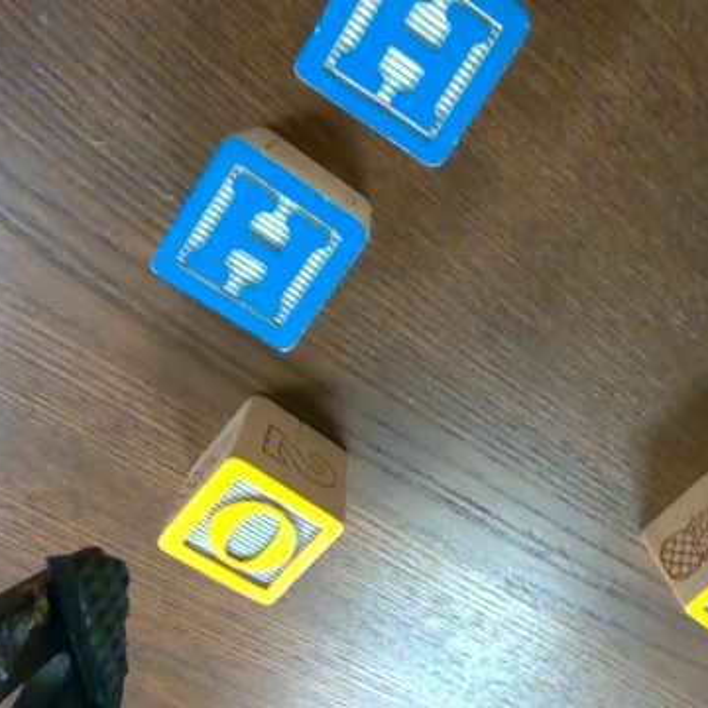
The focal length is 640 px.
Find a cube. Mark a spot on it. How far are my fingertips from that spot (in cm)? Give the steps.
Where the fingertips would meet: pixel (434, 581), depth ~ 9.5 cm
Cube: pixel (254, 528), depth ~ 14.0 cm
Ahead = object depth - fingertip depth = 14.0 - 9.5 = 4.5 cm
Right of the fingertips ~ -4.0 cm
Down from the fingertips ~ 0.4 cm
Total distance = sqrt(ahead**2 + right**2 + down**2) = sqrt(4.5**2 + (-4.0)**2 + 0.4**2) = 6.0 cm
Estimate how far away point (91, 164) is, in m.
0.136
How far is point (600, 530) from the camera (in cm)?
18.6
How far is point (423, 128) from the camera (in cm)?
11.0
